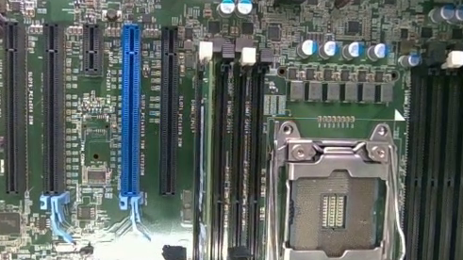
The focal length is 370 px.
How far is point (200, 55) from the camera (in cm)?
18.8
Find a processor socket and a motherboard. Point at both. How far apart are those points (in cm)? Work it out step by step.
Processor socket: at (334, 224), depth ≈ 21.5 cm
Motherboard: at (124, 111), depth ≈ 20.1 cm
Gap across the image ≈ 13.6 cm
Depth gap = 21.5 - 20.1 = 1.4 cm
Total distance = √(gap across the image² + depth gap²) = √(13.6² + 1.4²) = 13.7 cm
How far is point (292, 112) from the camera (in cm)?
21.2
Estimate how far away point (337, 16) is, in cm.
21.0
